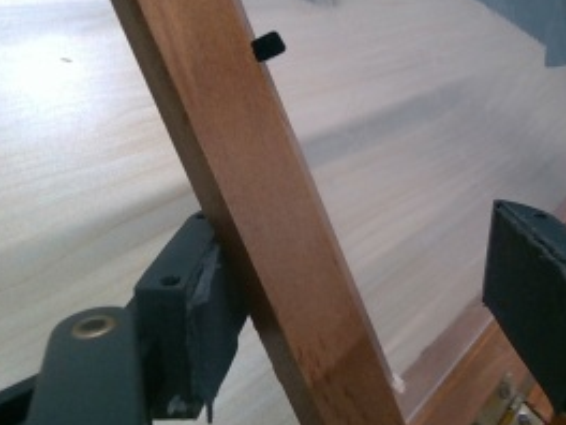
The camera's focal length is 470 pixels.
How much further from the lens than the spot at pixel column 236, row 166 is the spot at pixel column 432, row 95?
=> 5.4cm
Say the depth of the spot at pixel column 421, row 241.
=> 11.3cm
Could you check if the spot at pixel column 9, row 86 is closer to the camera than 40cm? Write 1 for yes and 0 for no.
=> 1
